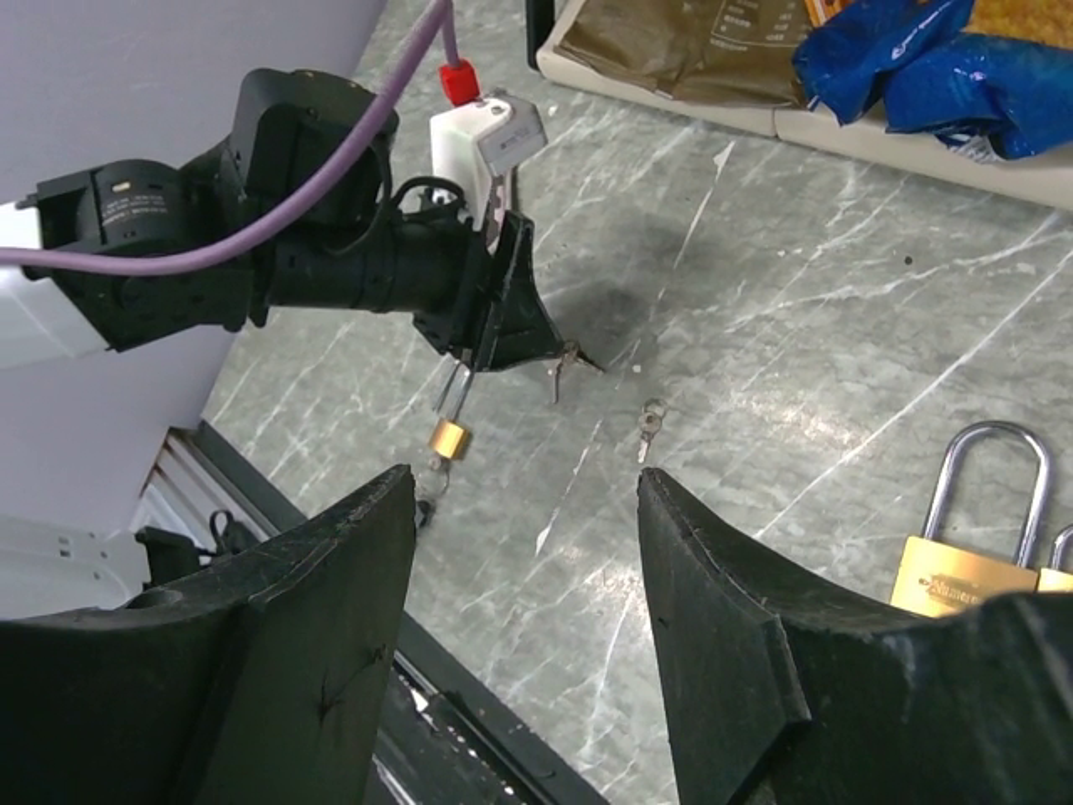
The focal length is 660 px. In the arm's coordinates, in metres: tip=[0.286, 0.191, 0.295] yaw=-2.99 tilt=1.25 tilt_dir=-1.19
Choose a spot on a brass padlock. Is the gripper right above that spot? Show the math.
Brass padlock: at (944, 579)
Where the gripper would land: (824, 556)
Gap right in the picture ≈ 0.059 m
Gap up in the picture ≈ -0.015 m
Picture right, in the arm's axes = (cos(yaw), sin(yaw)) = (cos(-2.99), sin(-2.99)) = (-0.989, -0.151)
Picture up, in the arm's axes = (-sin(yaw), cos(yaw)) = (0.151, -0.989)
Move = gap right × picture right + gap up × picture up = 0.059 × (-0.989, -0.151) + (-0.015) × (0.151, -0.989) = (-0.061, 0.006) m
New position = tip + move = (0.286, 0.191) + (-0.061, 0.006) = (0.225, 0.197) m
Distance to move = √((-0.061)² + 0.006²) = 0.061 m
Lined up (within 0.02 m)? 0.061 ≥ 0.02, so no
